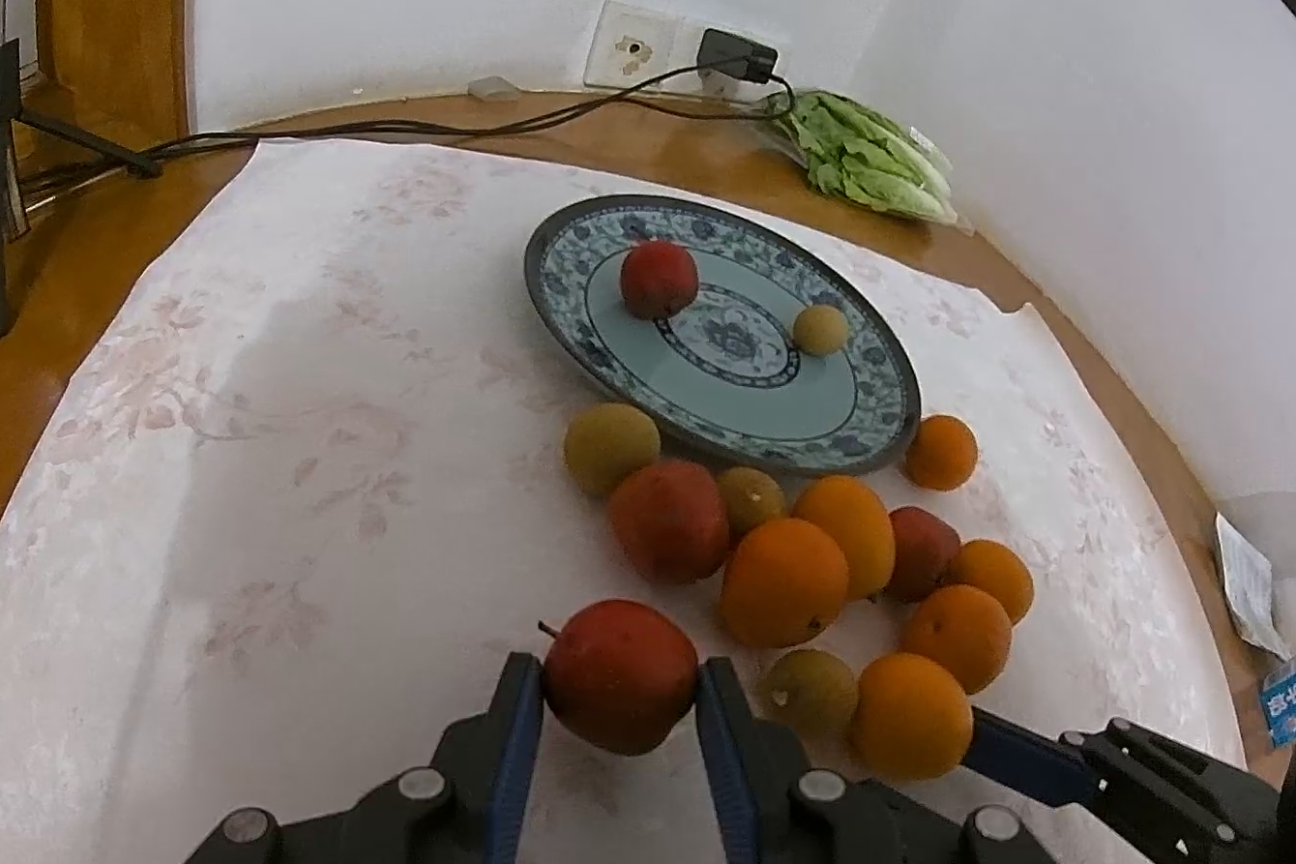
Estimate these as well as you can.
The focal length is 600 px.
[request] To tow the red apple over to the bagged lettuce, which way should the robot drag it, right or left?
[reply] Right.
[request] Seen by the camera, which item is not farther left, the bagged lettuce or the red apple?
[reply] The bagged lettuce.
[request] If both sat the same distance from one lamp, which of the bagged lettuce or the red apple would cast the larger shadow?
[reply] The bagged lettuce.
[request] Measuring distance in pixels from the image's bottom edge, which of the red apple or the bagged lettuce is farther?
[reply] The bagged lettuce.
